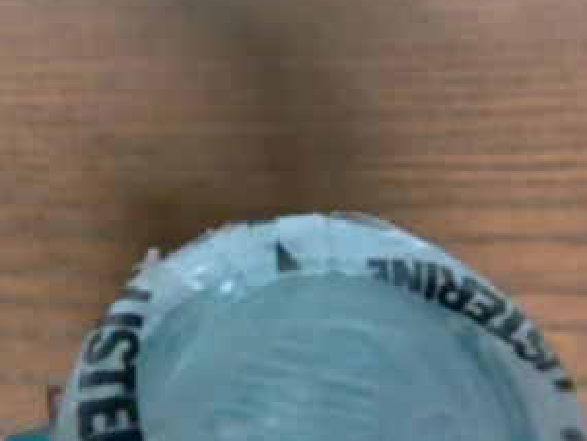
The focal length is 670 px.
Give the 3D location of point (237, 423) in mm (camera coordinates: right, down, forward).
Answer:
(-6, 21, 69)

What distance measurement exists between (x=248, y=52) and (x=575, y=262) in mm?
130

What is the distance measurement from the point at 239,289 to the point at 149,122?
157 millimetres

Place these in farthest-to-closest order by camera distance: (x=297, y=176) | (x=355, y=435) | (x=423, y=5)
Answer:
(x=423, y=5)
(x=297, y=176)
(x=355, y=435)

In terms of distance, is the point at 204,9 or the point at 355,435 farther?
the point at 204,9

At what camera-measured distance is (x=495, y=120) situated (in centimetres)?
23.6

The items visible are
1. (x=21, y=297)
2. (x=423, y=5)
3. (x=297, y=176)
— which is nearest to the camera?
(x=21, y=297)

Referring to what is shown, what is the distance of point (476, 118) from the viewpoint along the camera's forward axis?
23.6 cm

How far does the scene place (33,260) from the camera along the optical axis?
205 millimetres

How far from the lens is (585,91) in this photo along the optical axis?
9.56 inches

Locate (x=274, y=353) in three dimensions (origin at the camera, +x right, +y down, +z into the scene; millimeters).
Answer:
(-2, 15, 74)

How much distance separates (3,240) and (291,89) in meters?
0.107

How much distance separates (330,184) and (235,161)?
32 mm

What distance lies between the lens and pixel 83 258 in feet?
0.680

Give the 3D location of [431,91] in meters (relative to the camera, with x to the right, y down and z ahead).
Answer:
(0.047, -0.044, 0.237)

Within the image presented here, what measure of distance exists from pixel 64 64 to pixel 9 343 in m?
0.095

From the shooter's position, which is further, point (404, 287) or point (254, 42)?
point (254, 42)

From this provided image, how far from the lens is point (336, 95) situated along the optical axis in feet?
0.764

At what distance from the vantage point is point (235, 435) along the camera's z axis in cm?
6.8

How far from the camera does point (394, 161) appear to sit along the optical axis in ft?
0.747

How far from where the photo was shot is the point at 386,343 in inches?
2.97

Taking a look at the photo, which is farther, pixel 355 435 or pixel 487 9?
pixel 487 9
